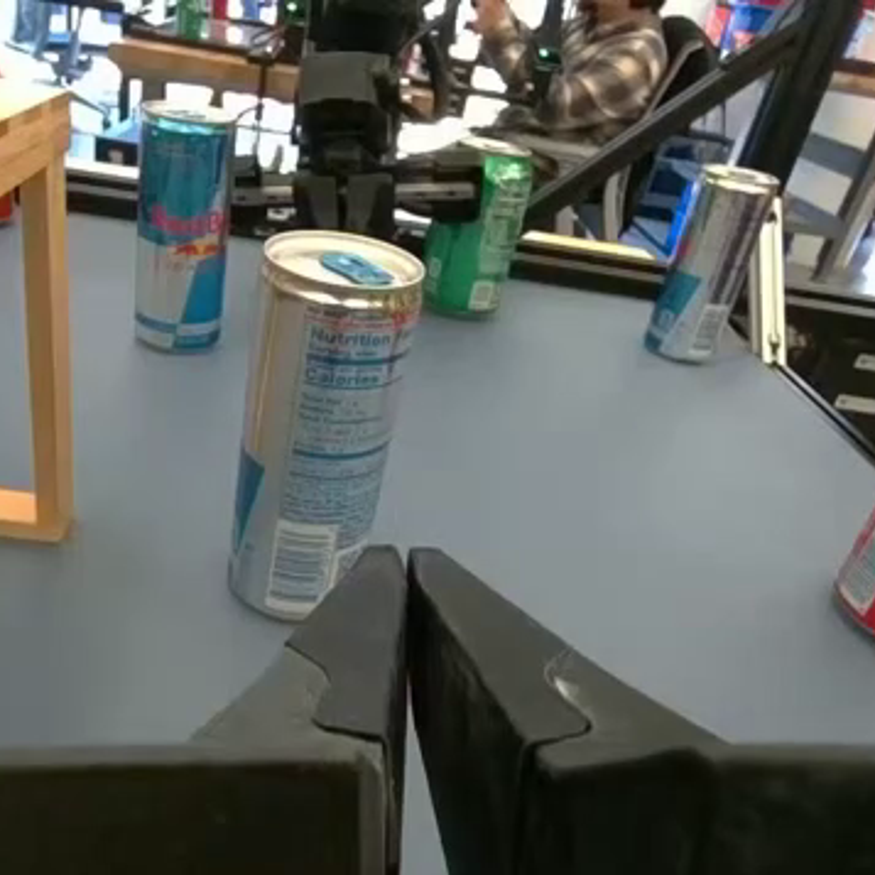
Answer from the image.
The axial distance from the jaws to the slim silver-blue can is 6 inches.
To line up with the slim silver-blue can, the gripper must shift left.
